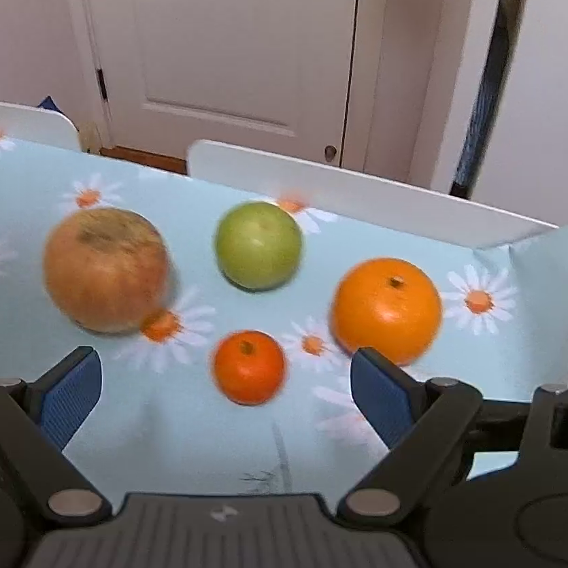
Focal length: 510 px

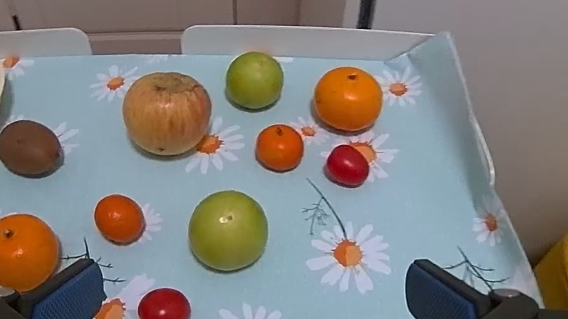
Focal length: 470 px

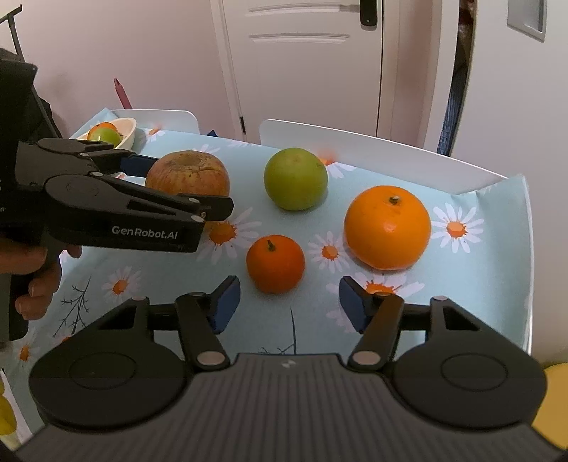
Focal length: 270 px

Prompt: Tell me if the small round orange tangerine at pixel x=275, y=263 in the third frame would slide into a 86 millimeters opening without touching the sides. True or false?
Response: true

